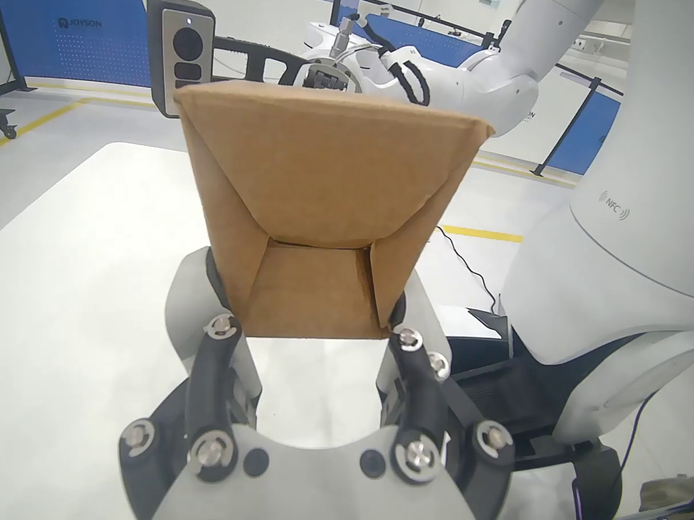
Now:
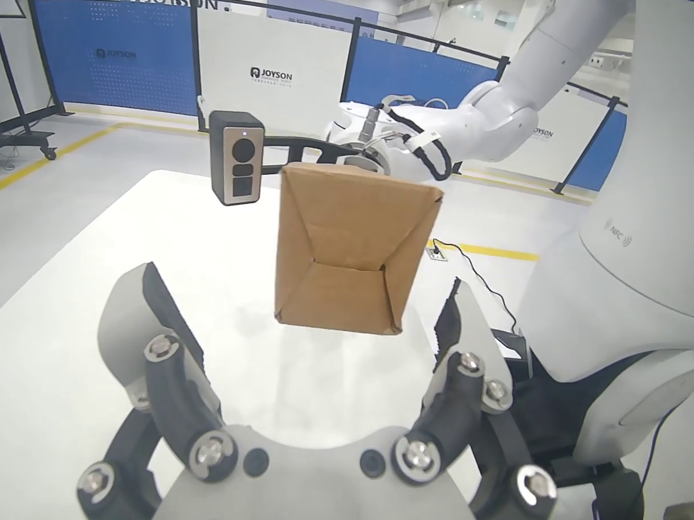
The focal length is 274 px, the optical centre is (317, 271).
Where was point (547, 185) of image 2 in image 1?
[528, 167]
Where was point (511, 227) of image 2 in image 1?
[492, 208]
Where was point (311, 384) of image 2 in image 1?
[282, 376]
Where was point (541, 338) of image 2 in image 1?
[525, 318]
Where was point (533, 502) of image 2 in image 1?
on the gripper
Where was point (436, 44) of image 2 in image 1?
[421, 17]
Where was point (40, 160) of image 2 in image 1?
out of view
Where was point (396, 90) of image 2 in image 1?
hidden
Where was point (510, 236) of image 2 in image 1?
[491, 218]
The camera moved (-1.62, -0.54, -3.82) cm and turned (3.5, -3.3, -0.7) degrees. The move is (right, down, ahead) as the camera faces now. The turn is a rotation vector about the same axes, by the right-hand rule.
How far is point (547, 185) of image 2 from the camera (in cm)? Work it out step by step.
Same point in image 1: (528, 167)
Lens distortion: too large to triangulate
Depth ≈ 325.8 cm
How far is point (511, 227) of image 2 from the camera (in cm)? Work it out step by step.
Same point in image 1: (492, 208)
Lens distortion: small
Without the rotation = (492, 208) rotated by (-3.5, 3.3, 0.7) degrees = (513, 226)
Shift in x = 513 − 511 = 2 px, too small to triangulate
Depth ≈ 227.0 cm
